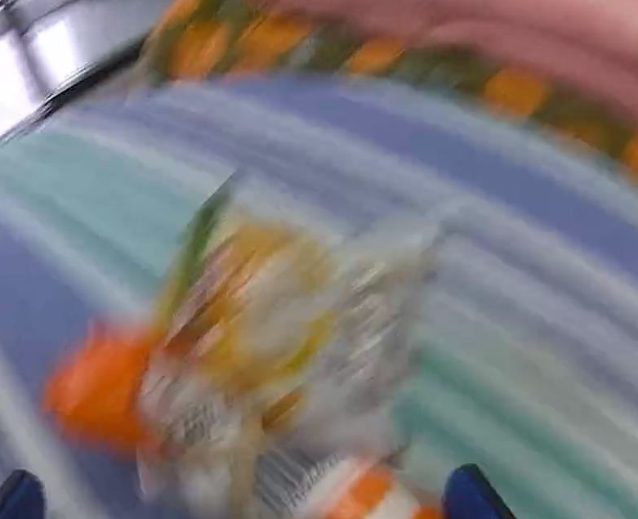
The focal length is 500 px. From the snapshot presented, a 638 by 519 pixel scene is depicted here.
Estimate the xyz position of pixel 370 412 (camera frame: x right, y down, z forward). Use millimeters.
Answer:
(14, 40, 130)

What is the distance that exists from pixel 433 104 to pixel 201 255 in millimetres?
183

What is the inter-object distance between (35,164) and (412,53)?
0.25m

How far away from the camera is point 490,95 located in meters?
0.28

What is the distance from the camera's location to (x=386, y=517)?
0.308 feet

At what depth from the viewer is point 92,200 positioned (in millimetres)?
236

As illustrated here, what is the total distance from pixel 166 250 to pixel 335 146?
0.10m

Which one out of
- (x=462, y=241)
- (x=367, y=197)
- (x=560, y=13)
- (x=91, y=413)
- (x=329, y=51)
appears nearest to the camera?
(x=91, y=413)

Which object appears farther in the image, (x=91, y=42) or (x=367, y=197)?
(x=91, y=42)

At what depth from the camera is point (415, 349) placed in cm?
16.9

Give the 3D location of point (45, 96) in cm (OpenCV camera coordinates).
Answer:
(-80.0, -53.0, 131.7)

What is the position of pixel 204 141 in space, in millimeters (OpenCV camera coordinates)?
(-60, -65, 263)

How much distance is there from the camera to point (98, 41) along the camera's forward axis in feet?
5.05

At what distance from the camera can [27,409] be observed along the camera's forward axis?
0.512 feet

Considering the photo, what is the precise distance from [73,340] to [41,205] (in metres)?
0.10

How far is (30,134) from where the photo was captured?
0.30m

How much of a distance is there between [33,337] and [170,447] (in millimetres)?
107

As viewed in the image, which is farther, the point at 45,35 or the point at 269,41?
the point at 45,35

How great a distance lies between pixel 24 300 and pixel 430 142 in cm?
20.9

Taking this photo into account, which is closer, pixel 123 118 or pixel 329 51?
pixel 123 118

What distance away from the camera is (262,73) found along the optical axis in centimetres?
32.5

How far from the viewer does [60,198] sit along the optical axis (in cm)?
24.1

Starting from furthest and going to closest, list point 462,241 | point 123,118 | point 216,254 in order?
point 123,118, point 462,241, point 216,254
